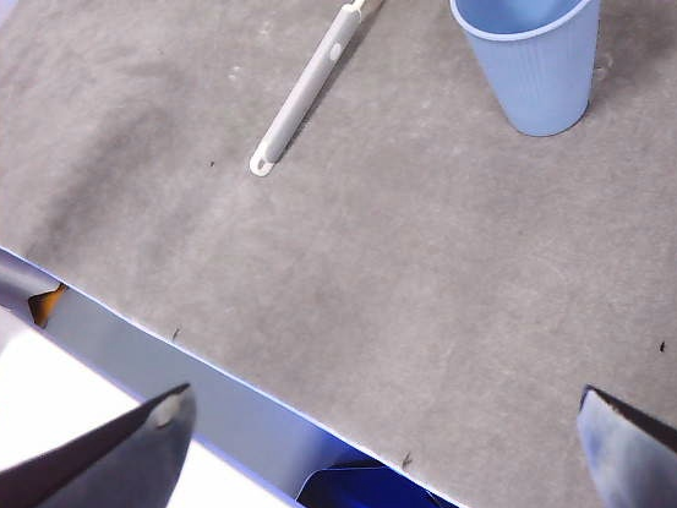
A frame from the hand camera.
**Tell me the distance between the camera and the slim pale-grey handle. Reply in plain English.**
Around 46.5 centimeters.

**Is it a move to the right to line the TCP up with the slim pale-grey handle? Yes or no?**
no

**For alignment with the cup, would you move the gripper left or right? Reply in plain English.**
For the cup, it's right.

**How far forward is the cup, measured from the fingertips along where the gripper points? Reply in plain English.**
20.4 centimeters along the approach axis.

